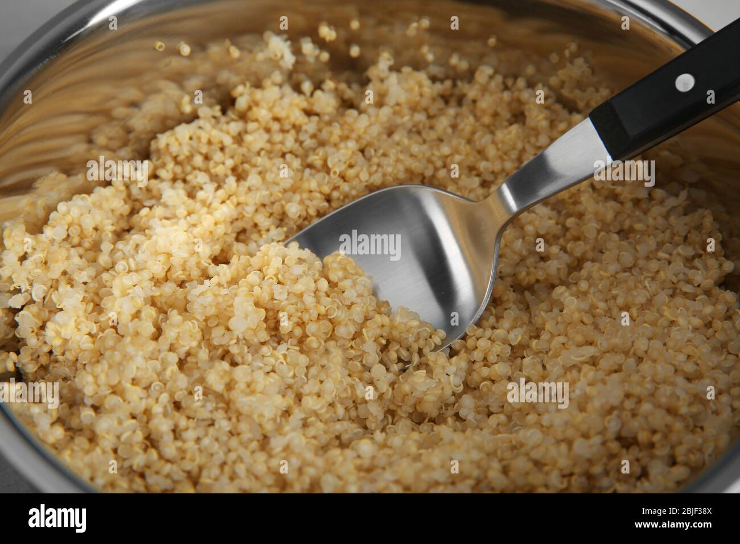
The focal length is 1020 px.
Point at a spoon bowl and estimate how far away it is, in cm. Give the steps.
Position in the image: (417, 250)
Opposite edges: (325, 216), (493, 280)
Size in the image = √((493 - 325)² + (280 - 216)²) = 180 px
Real size ≈ 4.7 cm
Depth = focal length × real size / size in the image = 1020 × 4.7 / 180 = 26.6 cm
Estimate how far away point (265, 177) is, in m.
0.278
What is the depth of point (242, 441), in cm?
23.4
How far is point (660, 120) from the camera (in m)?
0.232
